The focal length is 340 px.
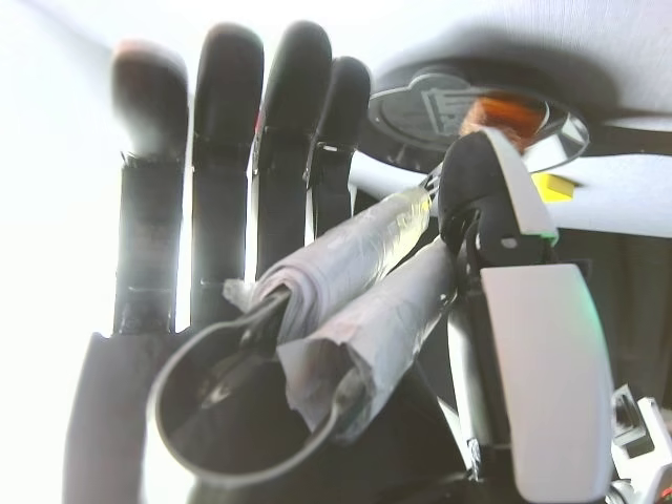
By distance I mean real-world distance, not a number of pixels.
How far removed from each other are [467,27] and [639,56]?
0.241 feet

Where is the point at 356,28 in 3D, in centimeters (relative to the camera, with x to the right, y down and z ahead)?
(0.9, -11.0, 14.9)

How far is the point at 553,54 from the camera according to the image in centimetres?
14.0

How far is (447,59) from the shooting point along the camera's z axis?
0.520 feet

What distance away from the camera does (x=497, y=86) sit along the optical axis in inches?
6.48

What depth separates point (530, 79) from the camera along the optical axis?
0.525ft

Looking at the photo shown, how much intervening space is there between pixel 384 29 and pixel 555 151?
0.155m

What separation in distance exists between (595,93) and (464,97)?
66 mm

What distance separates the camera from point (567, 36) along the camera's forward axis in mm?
128

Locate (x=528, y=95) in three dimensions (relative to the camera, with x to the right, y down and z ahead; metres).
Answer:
(0.097, -0.089, 0.164)

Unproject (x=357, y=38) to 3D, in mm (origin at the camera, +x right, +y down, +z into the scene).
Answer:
(9, -110, 155)

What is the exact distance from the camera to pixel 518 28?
130 millimetres

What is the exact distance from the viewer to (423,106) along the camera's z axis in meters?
0.214

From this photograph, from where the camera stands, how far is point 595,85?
0.155 m

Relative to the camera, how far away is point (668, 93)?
14.9 cm
